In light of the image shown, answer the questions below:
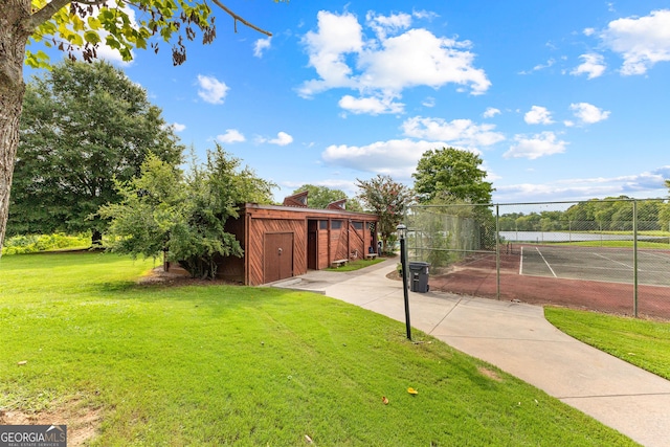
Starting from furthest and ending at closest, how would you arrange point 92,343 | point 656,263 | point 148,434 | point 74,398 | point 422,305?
point 656,263 → point 422,305 → point 92,343 → point 74,398 → point 148,434

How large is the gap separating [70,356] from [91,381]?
87 cm

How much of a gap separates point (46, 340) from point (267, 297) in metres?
3.96

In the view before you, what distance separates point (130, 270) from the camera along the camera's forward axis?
40.6ft

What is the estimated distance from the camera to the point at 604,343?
448 centimetres

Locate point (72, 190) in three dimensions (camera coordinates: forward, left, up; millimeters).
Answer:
(20469, 19640, 2509)

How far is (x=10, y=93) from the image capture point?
59.5 inches

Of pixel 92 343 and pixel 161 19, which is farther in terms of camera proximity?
pixel 92 343

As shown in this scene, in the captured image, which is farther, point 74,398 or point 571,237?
point 571,237

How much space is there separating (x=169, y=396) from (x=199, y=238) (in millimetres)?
6002

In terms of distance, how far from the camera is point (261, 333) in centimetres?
444

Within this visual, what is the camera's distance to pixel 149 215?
25.9 feet

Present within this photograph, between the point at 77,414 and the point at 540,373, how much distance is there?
5.14 m

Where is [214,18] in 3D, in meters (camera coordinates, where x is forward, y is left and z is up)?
(2.84, 1.25, 2.13)

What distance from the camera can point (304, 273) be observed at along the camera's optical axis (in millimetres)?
11750

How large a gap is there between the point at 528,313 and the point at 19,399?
8155 millimetres

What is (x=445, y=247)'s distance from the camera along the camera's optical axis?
11.2 m

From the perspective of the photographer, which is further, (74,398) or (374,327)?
(374,327)

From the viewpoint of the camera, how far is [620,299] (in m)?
7.48

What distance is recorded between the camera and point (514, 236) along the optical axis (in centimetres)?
1341

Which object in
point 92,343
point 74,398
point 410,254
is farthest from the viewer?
point 410,254

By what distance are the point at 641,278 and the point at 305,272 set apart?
13266 millimetres

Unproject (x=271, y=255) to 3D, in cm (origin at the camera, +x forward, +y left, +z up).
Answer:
(996, 231, -118)
